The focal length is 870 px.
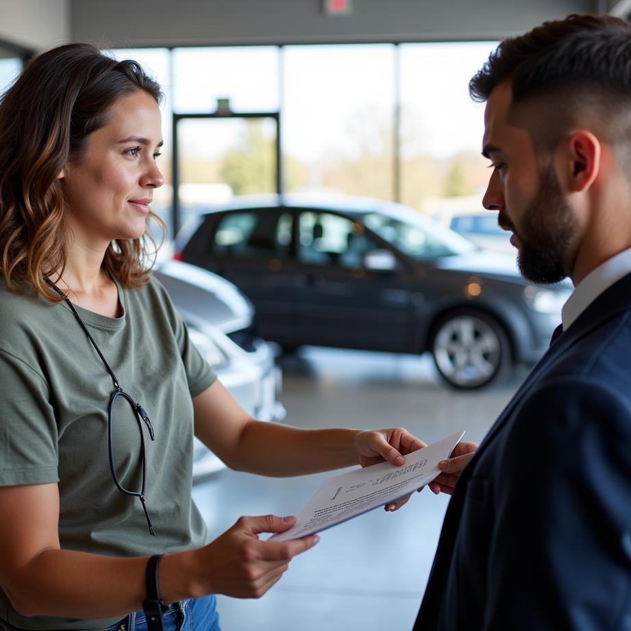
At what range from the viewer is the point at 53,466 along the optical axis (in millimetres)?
1363

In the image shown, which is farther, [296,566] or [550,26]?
[296,566]

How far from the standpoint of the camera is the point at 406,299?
7278mm

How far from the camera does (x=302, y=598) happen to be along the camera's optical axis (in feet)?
11.4

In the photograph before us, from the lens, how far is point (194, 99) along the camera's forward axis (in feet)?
39.5

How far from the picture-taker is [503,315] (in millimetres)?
6972

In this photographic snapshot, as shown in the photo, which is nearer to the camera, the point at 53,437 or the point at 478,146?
the point at 53,437

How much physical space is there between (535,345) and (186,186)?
675cm

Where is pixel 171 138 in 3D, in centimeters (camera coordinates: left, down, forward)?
(202, -249, 1218)

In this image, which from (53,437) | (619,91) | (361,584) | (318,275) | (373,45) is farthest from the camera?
(373,45)

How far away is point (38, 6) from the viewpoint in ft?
36.7

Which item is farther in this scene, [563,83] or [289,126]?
[289,126]

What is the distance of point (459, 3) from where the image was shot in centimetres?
1122

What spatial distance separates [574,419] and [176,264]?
13.5 feet

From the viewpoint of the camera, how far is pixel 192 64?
1201 cm

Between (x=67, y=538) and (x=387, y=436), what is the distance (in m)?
0.67

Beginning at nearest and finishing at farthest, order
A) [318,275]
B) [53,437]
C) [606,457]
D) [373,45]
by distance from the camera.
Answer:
[606,457]
[53,437]
[318,275]
[373,45]

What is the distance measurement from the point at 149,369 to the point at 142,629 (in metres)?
0.47

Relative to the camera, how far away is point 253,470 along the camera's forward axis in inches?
77.0

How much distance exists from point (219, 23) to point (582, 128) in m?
11.4

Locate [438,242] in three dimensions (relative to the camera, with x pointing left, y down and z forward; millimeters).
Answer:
(-1072, -638, 7575)

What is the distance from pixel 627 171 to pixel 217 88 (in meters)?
11.5

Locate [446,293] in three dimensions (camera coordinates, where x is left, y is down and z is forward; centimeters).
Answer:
(-108, -18, 716)
